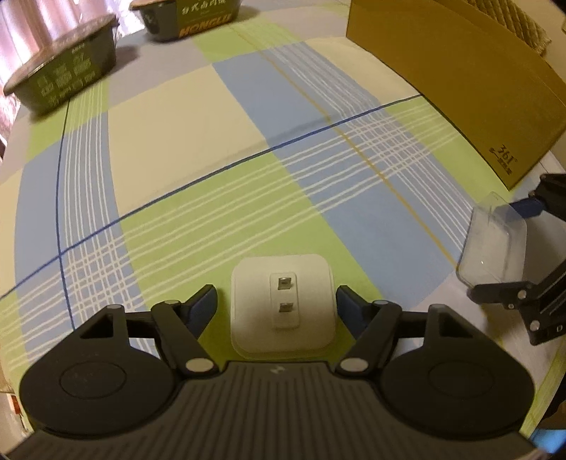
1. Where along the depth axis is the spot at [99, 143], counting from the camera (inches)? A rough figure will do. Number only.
9
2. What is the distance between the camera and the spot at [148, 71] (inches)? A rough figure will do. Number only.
11
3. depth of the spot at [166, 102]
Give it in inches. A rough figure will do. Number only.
10
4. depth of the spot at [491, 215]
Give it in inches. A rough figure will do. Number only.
8
